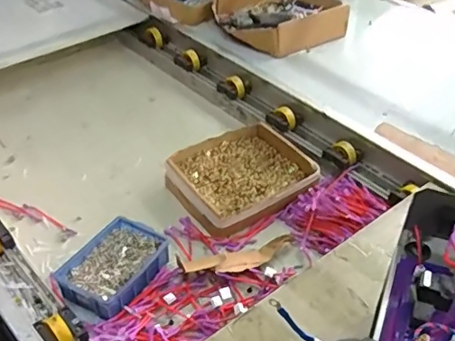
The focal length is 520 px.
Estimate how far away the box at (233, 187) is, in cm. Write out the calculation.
Endpoints: (183, 207), (297, 147)
True size ~ 22.6 cm
Size in pixels = sqrt((297 - 183)**2 + (207 - 147)**2) = 129 px
Depth = focal length * true size / size in pixels = 520 * 22.6 / 129 = 91.1 cm
